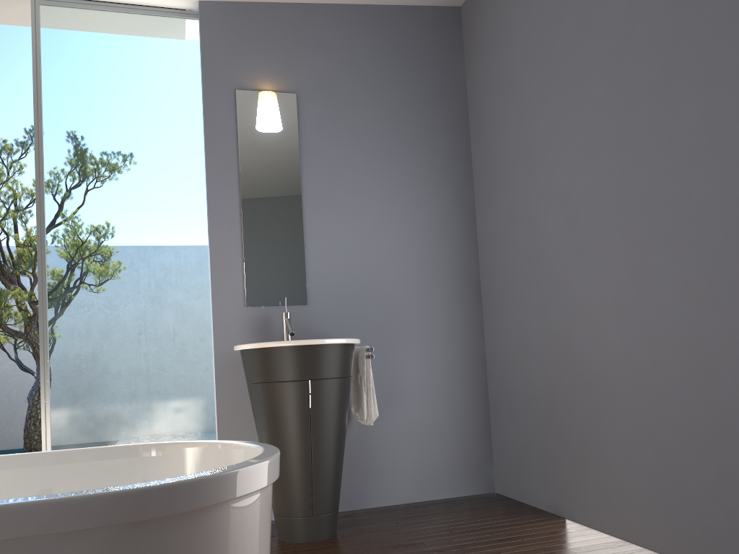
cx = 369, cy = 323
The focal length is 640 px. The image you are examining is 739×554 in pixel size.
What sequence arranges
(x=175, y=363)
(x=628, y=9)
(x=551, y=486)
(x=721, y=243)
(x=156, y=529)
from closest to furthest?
(x=156, y=529) → (x=721, y=243) → (x=628, y=9) → (x=551, y=486) → (x=175, y=363)

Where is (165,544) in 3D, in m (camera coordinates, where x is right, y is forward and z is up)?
(-0.39, 1.22, -0.42)

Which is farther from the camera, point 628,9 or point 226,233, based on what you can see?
point 226,233

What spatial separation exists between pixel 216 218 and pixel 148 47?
109 centimetres

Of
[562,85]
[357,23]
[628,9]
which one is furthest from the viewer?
[357,23]

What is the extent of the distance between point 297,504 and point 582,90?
7.81 feet

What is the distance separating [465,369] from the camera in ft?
13.1

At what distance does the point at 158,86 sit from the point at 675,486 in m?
3.38

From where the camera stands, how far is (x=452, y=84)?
13.5ft

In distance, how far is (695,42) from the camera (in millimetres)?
2344

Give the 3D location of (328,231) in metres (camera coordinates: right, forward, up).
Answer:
(-0.24, 3.81, 0.55)

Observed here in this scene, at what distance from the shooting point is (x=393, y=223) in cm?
393

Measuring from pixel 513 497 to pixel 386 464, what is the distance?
2.54 feet

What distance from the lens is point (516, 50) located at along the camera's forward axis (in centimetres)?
355

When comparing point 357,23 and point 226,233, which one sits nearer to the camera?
point 226,233

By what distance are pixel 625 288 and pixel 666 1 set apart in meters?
1.13

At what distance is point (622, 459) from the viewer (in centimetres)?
282

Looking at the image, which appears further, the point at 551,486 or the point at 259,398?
the point at 551,486

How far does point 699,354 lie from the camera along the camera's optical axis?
7.81 feet

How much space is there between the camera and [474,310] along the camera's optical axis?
404 cm

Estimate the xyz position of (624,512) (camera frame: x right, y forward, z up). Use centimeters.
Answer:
(113, 282, -84)

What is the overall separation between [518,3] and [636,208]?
5.08ft

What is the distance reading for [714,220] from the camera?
2292mm
